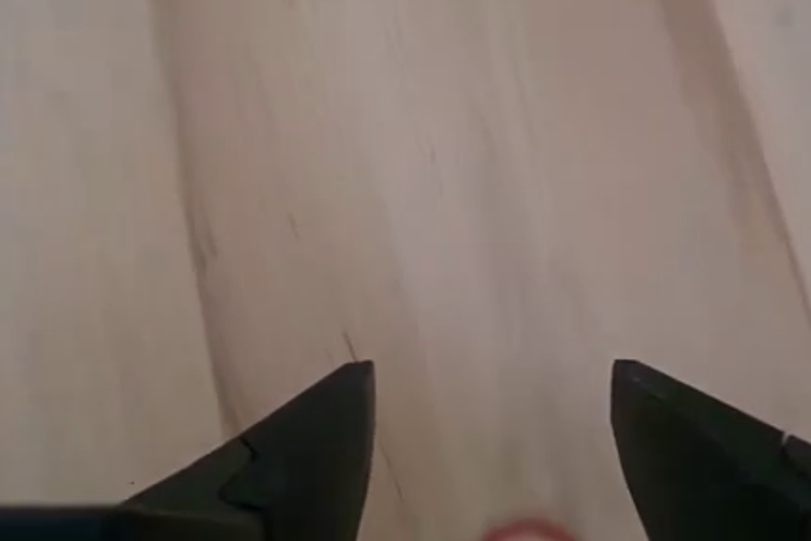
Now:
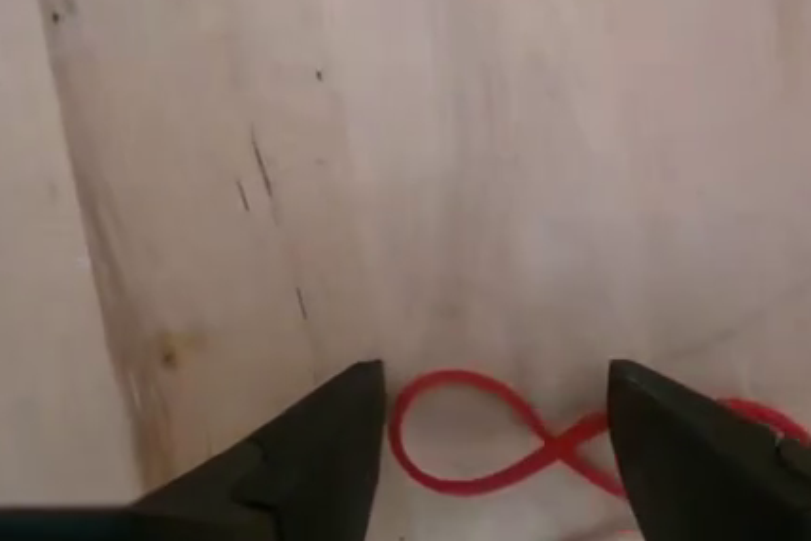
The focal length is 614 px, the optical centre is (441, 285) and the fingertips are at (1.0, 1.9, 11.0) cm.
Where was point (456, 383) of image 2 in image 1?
[521, 536]
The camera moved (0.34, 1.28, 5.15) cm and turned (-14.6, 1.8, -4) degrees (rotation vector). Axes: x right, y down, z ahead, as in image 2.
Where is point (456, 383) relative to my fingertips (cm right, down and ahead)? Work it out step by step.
Same point in image 1: (521, 536)
Lens distortion: too large to triangulate
Depth ≈ 9.2 cm
Right of the camera = (x − centre x) × depth / focal length = (456 − 441) × 9.2 / 614 = 0.2 cm
Down from the camera = (y − centre y) × depth / focal length = (383 − 285) × 9.2 / 614 = 1.5 cm
From the fingertips = (right, down, depth) − fingertips = (0.2, 1.5, 9.2) − (1.0, 1.9, 11.0) = (-0.8, -0.4, -1.8) cm
Between the fingers? yes
